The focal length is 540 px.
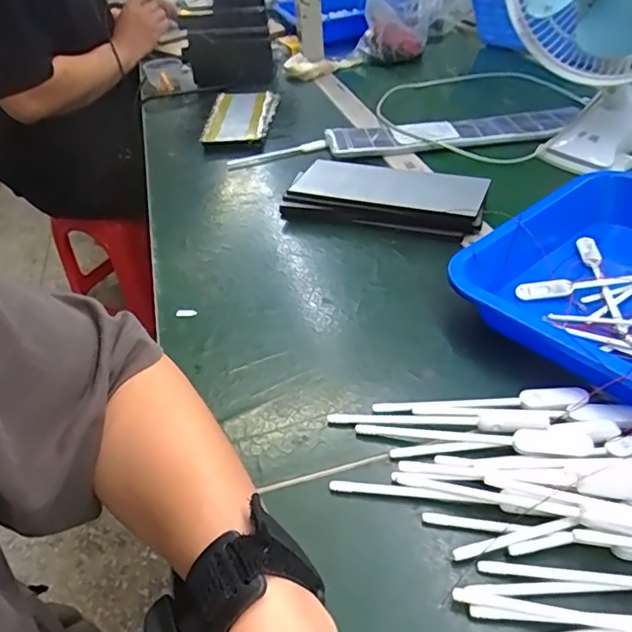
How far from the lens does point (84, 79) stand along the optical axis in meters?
1.066

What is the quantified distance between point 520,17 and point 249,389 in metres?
0.504

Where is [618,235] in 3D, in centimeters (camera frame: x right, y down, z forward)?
(29.8, -7.9, 53.5)

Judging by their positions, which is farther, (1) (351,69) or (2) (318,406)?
(1) (351,69)

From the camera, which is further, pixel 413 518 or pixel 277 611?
pixel 413 518

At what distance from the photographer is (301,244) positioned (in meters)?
0.564

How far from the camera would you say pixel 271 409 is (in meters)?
0.394

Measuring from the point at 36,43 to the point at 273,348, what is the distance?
0.860 m

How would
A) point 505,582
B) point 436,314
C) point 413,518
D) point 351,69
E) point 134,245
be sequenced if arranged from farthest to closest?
point 134,245, point 351,69, point 436,314, point 413,518, point 505,582

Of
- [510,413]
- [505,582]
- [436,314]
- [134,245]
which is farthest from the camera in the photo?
[134,245]

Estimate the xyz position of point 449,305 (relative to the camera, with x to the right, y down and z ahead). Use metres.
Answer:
(0.116, -0.009, 0.470)

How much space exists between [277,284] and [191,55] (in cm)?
60.8

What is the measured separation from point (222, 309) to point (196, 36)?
0.631 metres

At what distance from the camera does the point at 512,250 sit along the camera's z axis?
0.476 meters

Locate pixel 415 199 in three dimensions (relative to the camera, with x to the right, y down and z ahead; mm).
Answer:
(97, -114, 534)

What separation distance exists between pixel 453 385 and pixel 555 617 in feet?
0.533

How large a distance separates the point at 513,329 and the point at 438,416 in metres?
0.090

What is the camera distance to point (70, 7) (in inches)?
40.52

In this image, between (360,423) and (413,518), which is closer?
(413,518)

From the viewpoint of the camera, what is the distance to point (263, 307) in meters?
0.480

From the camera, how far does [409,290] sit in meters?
0.484

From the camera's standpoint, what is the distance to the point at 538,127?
709mm

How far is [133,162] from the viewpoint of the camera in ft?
3.858
